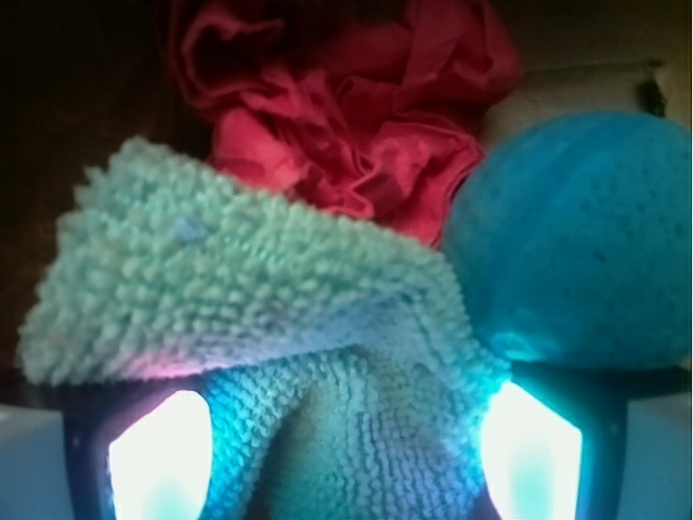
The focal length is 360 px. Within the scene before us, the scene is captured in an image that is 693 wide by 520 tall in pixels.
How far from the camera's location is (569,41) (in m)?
0.06

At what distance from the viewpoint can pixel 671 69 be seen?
0.183 ft

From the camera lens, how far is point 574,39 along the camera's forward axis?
2.42 inches

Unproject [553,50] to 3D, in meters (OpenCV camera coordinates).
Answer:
(0.042, -0.041, 0.063)

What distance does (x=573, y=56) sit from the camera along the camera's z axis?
6.2cm

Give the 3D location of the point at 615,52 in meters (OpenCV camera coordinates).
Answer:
(0.053, -0.039, 0.059)

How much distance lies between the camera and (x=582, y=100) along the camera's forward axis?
6.2 centimetres

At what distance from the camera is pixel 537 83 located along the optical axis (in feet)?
0.21

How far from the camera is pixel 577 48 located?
0.06 m

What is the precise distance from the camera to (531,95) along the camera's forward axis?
65 mm

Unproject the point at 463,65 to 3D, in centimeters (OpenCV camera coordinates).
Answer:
(1.9, -2.8, 4.9)

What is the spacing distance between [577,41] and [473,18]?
0.03m

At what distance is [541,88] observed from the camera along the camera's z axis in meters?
0.07

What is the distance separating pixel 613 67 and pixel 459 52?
0.121 feet
